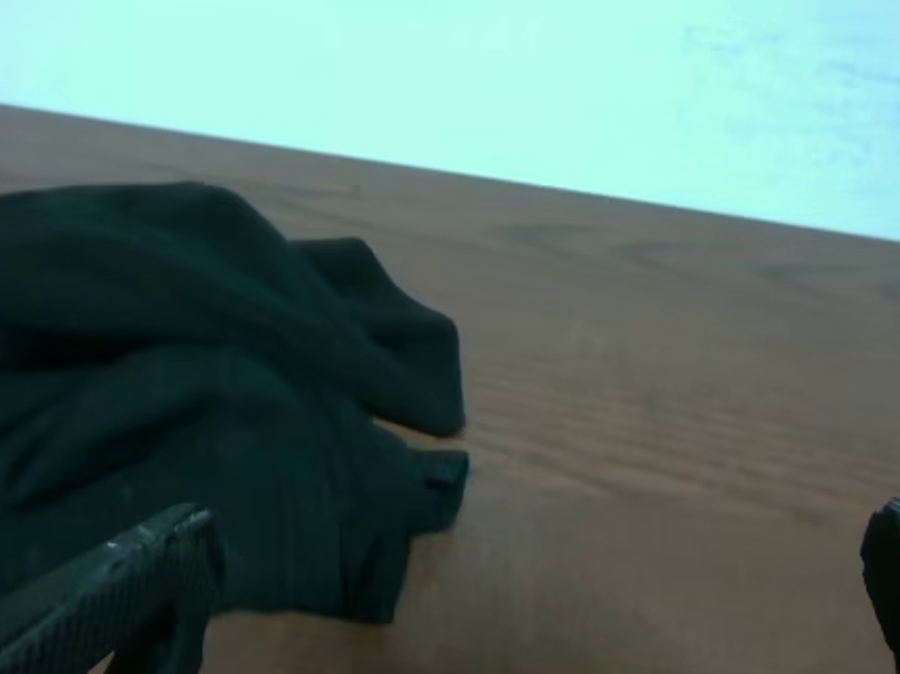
Measured against the claw, the black garment at (x=135, y=359) lies left.
Depth-wise, along the approach, the black garment at (x=135, y=359) lies in front of the fingers by 17.3 centimetres.
